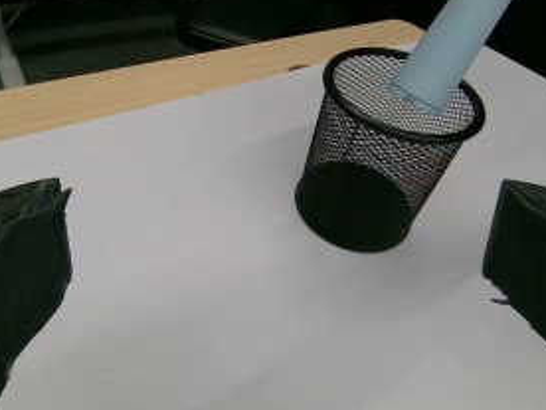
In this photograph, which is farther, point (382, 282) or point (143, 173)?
point (143, 173)

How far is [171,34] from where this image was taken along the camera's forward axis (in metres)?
1.76

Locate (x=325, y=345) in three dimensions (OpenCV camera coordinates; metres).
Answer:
(0.028, 0.076, 0.235)

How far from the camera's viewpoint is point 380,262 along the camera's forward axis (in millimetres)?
281

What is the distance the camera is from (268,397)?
210 millimetres

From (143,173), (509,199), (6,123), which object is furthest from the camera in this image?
(6,123)

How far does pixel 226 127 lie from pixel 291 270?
14.4 cm

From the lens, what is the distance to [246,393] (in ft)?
0.69

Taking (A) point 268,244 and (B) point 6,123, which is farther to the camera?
(B) point 6,123

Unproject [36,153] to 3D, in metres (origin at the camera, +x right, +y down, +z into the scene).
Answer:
(-0.168, -0.036, 0.293)

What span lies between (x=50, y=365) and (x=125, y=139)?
17.5 centimetres

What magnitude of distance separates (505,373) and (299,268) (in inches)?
4.94

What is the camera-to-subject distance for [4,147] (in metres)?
0.29

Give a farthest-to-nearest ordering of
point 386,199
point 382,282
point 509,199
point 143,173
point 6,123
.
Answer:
point 6,123 > point 143,173 > point 382,282 > point 386,199 > point 509,199

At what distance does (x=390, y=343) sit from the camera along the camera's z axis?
243 millimetres

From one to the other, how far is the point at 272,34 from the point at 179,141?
28.92 inches

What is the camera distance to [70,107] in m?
0.37

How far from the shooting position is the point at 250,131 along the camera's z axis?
0.35 metres

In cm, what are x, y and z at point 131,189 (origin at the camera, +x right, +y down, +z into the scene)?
(-9.6, -1.1, 28.6)

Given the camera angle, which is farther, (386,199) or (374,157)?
(386,199)

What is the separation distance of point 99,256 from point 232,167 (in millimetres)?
117

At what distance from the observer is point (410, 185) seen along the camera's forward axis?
0.794 ft

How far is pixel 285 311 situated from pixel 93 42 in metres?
1.69
